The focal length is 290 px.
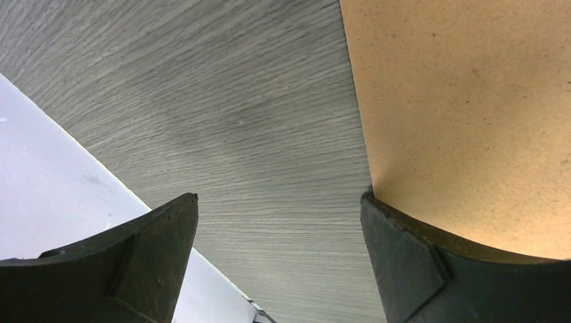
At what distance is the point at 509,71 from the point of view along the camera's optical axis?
85mm

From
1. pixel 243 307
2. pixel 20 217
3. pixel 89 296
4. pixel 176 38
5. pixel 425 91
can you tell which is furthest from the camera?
pixel 243 307

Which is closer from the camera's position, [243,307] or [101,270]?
[101,270]

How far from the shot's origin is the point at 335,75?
106 millimetres

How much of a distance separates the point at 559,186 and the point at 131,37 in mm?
180

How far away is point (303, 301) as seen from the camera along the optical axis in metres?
0.278

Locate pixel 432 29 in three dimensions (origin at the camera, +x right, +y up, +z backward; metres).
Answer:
(0.043, 0.039, -0.083)

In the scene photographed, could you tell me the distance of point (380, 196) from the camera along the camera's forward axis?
0.142 metres

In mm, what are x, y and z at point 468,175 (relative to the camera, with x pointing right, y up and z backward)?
(74, -5, -116)

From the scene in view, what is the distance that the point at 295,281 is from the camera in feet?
0.812

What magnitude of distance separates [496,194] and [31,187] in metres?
0.335

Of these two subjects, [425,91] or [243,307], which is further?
[243,307]

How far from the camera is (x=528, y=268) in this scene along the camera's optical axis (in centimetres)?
4.9

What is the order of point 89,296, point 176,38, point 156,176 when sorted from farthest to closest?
point 156,176 → point 176,38 → point 89,296

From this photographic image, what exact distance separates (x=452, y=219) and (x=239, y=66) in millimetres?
118

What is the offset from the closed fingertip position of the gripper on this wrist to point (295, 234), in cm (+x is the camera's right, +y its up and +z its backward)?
(1.0, -2.9, -4.4)

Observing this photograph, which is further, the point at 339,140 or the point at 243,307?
the point at 243,307

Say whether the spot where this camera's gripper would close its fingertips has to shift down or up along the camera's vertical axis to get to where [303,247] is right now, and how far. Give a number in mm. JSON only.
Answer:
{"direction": "down", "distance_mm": 40}

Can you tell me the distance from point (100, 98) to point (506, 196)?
0.673ft

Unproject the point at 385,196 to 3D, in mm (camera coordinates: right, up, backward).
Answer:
(49, -16, -140)

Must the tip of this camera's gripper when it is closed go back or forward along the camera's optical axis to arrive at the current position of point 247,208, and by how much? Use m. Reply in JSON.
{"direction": "forward", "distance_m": 0.043}

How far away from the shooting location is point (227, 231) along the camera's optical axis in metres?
0.226

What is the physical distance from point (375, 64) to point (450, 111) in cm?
3.1

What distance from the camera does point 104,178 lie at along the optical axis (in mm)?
304

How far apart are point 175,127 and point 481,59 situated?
0.139 meters

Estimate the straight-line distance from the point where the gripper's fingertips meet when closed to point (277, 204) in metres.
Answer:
0.028

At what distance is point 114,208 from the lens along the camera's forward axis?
1.013 feet
